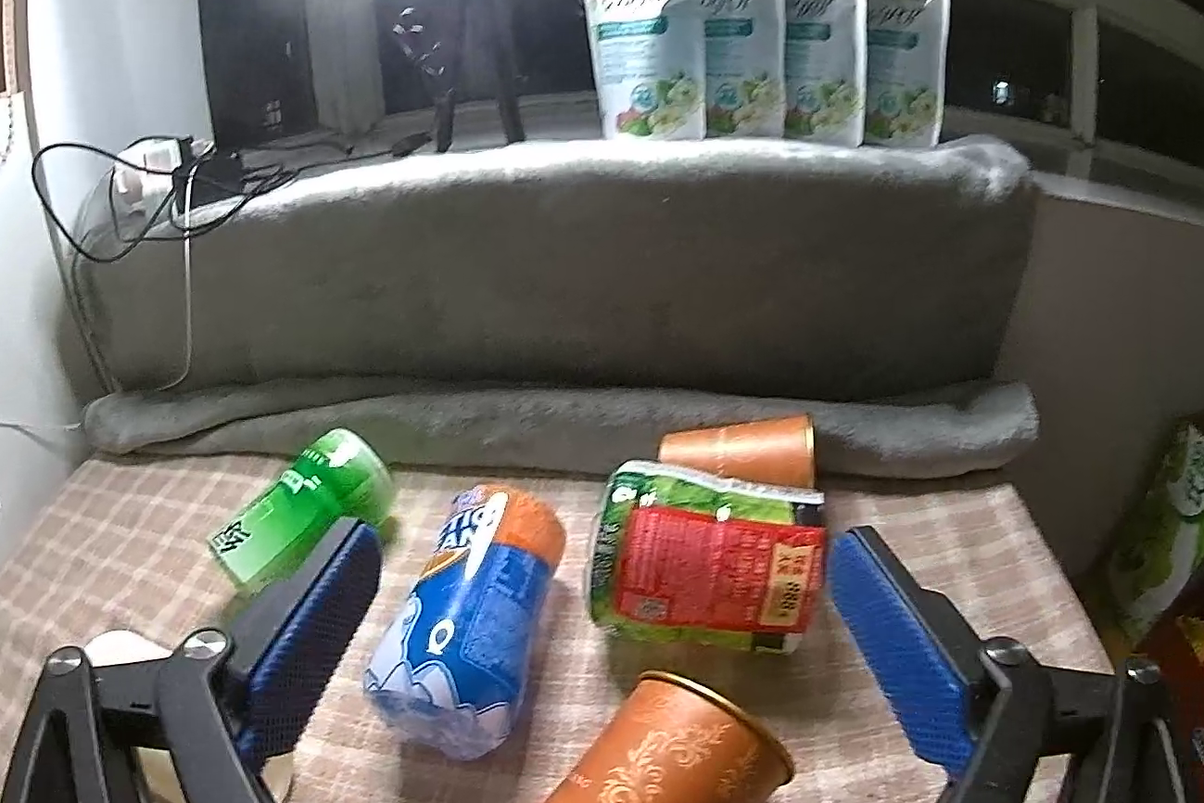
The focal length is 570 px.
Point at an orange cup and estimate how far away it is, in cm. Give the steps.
Position in the image: (774, 449)
Opposite edges: (659, 451), (814, 451)
Span in the image = 814 - 659 = 155 px
True span: about 8.4 cm
Distance from the camera = focal length * true span / span in the image = 570 * 8.4 / 155 = 30.9 cm
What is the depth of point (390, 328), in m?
0.391
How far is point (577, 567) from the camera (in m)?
0.306
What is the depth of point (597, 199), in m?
0.332
